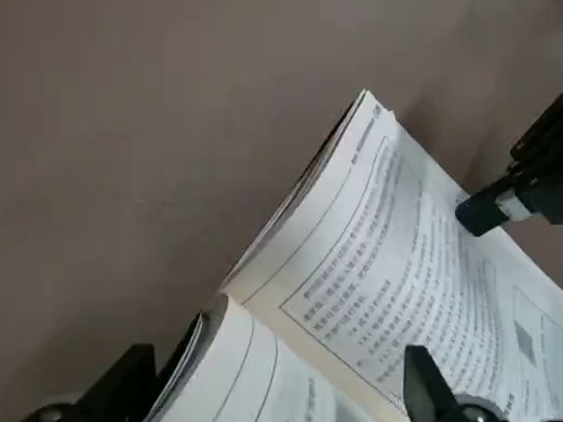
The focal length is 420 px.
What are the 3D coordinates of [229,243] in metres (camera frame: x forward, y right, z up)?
(0.196, -0.024, -0.015)

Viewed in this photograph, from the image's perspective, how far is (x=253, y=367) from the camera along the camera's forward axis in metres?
0.144

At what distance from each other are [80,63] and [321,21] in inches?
5.97

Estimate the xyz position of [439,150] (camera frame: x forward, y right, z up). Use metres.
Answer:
(0.288, 0.111, 0.042)

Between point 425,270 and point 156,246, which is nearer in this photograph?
point 156,246

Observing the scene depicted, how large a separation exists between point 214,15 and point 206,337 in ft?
0.570

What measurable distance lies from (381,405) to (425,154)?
6.33 inches

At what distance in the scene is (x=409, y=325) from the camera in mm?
192

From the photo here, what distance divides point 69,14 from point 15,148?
0.070 meters

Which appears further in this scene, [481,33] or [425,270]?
[481,33]

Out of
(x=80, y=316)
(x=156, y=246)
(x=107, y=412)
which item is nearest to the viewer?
(x=107, y=412)

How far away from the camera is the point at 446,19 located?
344mm

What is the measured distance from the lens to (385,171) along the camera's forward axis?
8.81 inches

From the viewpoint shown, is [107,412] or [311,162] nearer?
[107,412]

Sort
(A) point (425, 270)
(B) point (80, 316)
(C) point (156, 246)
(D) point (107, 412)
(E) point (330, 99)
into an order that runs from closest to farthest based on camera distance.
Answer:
(D) point (107, 412) < (B) point (80, 316) < (C) point (156, 246) < (A) point (425, 270) < (E) point (330, 99)

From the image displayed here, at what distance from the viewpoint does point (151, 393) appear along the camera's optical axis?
0.139 meters

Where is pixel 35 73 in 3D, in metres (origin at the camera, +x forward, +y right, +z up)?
(0.179, -0.102, 0.057)

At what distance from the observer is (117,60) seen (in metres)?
0.198

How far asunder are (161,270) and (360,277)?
8.6 cm

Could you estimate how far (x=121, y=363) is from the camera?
0.413ft

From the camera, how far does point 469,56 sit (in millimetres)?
344

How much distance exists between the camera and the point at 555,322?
28.0 centimetres

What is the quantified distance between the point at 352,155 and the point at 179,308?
10.9 centimetres
